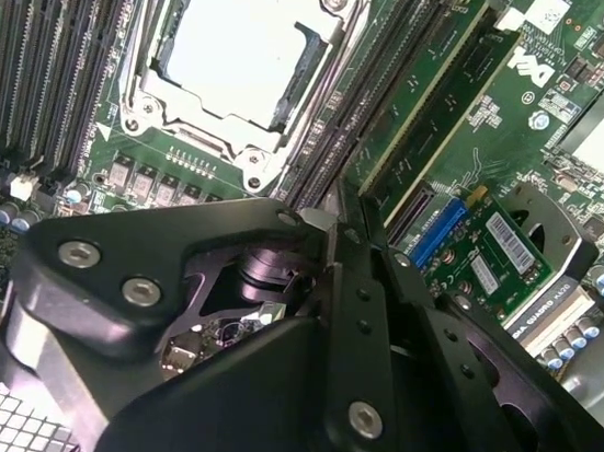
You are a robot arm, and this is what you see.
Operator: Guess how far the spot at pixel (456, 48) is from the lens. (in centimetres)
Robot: 15 cm
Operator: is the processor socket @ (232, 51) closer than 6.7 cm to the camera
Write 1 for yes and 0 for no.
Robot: 0
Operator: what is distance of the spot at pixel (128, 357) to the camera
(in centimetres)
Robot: 7 cm
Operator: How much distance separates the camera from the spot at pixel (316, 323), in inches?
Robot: 3 in
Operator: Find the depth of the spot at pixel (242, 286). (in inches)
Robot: 4 in
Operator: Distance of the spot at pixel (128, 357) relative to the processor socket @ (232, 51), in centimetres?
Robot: 13 cm
